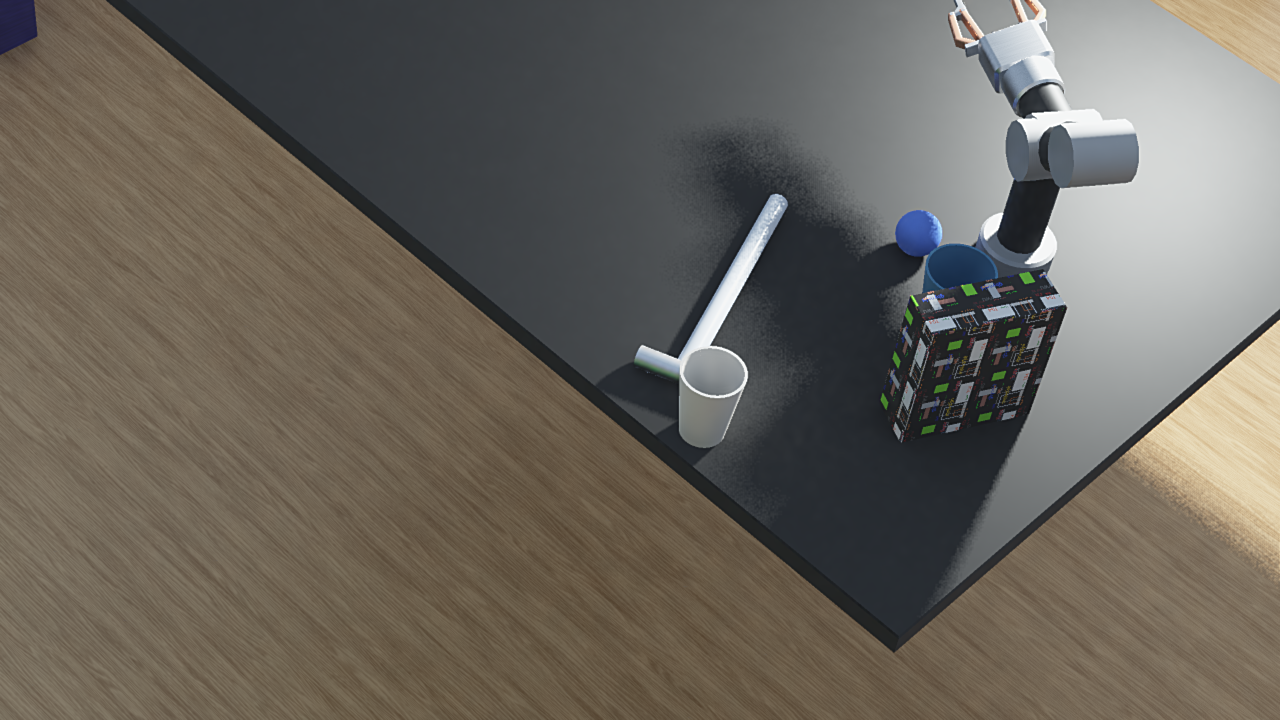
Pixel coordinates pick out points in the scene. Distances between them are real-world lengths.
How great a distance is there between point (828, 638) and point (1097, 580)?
0.459m

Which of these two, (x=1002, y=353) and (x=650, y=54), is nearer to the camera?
(x=1002, y=353)

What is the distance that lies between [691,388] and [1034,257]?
0.534 metres

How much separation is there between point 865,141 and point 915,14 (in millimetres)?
273

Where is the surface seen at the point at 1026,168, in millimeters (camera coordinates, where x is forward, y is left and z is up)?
(2797, -449, 223)

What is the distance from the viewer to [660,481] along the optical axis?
3819mm

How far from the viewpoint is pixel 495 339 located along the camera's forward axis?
3.979 metres

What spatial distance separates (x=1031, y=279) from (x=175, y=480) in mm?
1571

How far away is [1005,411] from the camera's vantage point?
2774mm

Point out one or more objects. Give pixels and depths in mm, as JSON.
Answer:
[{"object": "ball", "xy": [918, 233], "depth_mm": 2907}, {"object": "hammer", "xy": [721, 296], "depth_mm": 2832}]

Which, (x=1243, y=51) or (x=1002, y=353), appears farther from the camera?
(x=1243, y=51)

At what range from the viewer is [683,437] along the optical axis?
271.2 centimetres

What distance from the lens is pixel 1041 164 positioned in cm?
279.5

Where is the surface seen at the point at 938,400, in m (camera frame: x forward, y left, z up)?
(2.708, -0.336, -0.046)

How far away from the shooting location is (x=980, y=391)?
272.4 cm

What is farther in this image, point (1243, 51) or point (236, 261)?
point (1243, 51)

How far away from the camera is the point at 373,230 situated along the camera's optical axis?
4.112 meters

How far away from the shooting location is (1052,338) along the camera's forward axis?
2695 mm
